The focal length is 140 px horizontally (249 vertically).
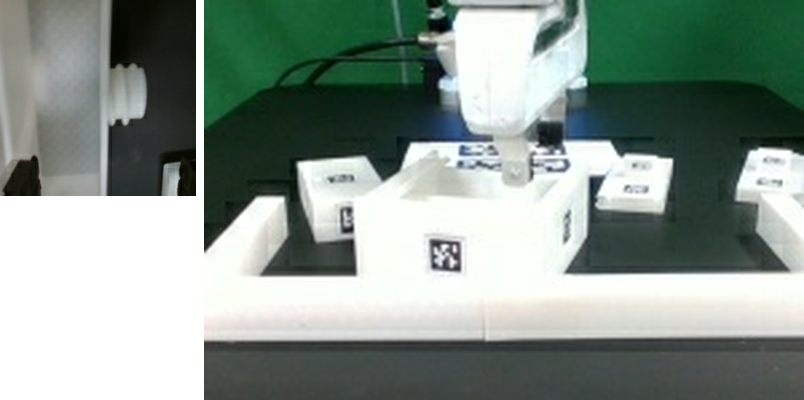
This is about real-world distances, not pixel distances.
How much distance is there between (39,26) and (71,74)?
3.4 centimetres

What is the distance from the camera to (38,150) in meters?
0.135

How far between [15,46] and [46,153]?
65mm

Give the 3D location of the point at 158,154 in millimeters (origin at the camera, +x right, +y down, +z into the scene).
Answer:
(61, 34, 145)

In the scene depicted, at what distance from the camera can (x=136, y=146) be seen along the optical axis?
14.2 centimetres

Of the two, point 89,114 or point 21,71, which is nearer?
point 21,71

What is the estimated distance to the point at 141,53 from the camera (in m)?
0.125

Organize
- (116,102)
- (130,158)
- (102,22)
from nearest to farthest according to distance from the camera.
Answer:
(116,102), (102,22), (130,158)

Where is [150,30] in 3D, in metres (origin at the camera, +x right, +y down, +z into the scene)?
(0.045, -0.033, 0.121)

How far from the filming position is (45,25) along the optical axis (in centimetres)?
11.6

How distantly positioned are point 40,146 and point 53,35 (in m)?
0.062

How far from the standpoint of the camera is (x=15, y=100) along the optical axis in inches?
3.89

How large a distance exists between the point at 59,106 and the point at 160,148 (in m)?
0.104

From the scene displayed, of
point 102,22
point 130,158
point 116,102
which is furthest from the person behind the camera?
point 130,158

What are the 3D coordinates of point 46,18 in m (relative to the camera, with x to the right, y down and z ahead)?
(-0.044, -0.037, 0.115)

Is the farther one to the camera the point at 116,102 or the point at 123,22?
the point at 123,22

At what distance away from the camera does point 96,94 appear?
0.424 ft

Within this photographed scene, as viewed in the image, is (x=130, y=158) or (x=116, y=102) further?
(x=130, y=158)

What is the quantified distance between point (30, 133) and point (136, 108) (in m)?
0.090

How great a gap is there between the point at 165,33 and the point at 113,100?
65 millimetres

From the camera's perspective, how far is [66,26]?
117 mm

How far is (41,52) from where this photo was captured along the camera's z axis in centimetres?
12.0

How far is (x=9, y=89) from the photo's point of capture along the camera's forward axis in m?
0.092
